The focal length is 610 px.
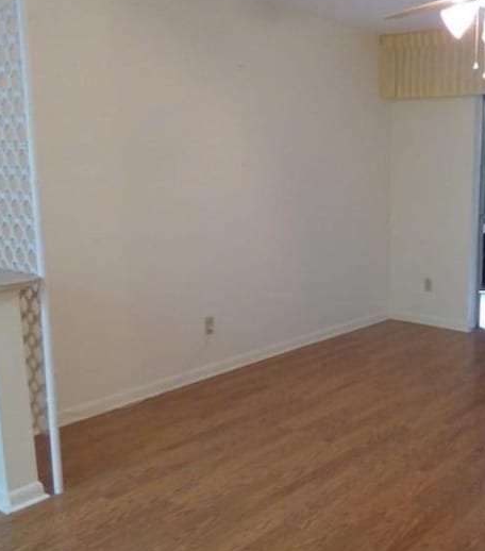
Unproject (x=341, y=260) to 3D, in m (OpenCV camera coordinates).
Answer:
(0.80, -0.13, 5.01)

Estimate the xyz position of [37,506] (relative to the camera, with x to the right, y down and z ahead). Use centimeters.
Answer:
(-83, 93, 245)

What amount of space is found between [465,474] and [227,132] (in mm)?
2402

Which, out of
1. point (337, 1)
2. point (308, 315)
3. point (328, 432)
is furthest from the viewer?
point (308, 315)

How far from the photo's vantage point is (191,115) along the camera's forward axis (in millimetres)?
3686

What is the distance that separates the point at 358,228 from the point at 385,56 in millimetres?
1433

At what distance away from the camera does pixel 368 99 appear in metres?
5.06

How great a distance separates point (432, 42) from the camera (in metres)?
4.87

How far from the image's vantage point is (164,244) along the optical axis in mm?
3634

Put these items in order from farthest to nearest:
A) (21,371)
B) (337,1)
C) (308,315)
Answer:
(308,315) → (337,1) → (21,371)

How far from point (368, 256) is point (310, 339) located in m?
1.00

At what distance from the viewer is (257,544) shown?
2.23 meters

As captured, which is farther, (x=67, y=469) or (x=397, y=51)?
(x=397, y=51)

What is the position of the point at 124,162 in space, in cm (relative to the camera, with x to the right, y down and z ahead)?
(-65, -63, 337)

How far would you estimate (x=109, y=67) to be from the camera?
10.6 ft

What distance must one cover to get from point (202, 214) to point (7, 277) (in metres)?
1.62

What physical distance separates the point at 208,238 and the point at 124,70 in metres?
1.14

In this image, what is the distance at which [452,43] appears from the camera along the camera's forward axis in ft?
15.7

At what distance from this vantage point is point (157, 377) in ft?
12.2

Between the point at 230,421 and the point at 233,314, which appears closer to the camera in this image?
the point at 230,421

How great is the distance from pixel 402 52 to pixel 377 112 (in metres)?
0.50

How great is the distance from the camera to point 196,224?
12.5ft

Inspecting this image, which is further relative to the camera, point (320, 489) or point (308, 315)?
point (308, 315)
